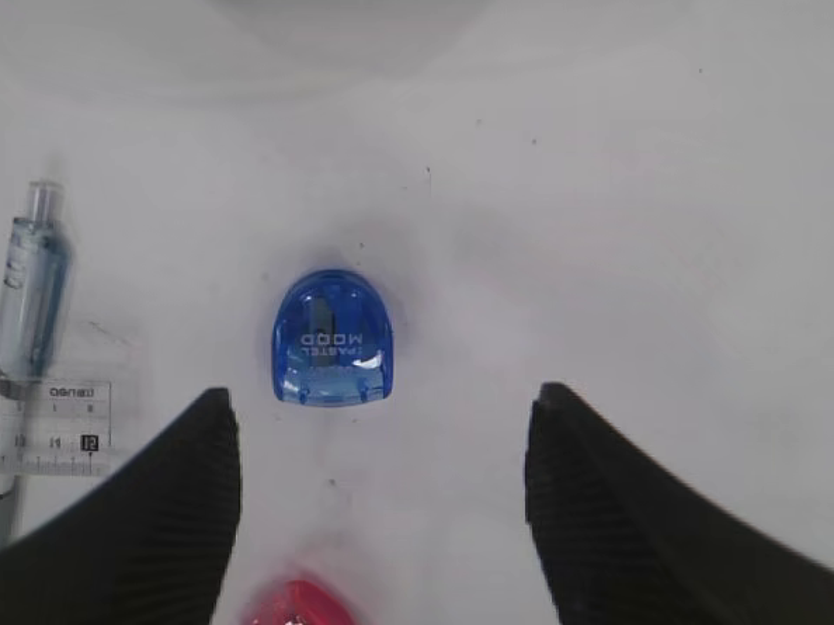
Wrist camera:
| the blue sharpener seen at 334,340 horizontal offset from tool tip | left: 1.2 centimetres |
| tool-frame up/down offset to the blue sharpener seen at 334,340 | down: 3.1 centimetres |
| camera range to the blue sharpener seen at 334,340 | 20.0 centimetres |
